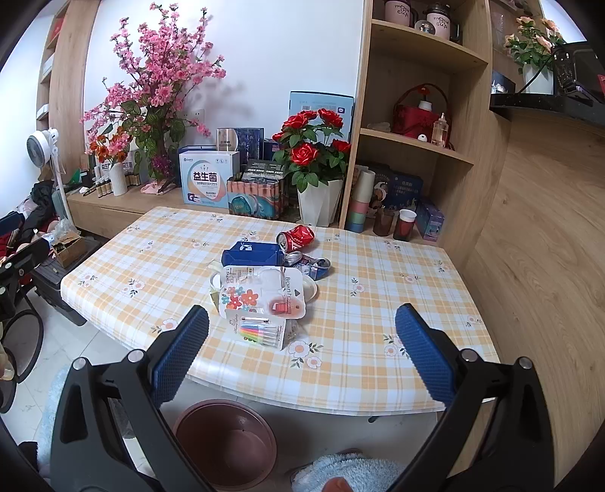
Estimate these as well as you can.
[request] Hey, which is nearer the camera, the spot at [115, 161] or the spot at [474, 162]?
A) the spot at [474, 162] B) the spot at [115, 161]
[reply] A
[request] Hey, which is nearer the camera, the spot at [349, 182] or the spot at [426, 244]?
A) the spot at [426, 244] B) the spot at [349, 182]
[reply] B
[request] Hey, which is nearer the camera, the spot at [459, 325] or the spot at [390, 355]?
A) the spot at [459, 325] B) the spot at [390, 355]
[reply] B
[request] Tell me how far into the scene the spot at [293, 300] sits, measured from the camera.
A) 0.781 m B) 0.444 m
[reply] B
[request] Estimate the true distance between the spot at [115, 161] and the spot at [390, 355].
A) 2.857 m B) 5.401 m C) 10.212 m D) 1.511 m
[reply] D
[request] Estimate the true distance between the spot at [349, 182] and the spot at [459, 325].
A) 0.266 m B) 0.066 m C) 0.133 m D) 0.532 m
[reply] D
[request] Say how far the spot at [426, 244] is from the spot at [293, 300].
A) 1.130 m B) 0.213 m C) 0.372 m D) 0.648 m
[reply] D
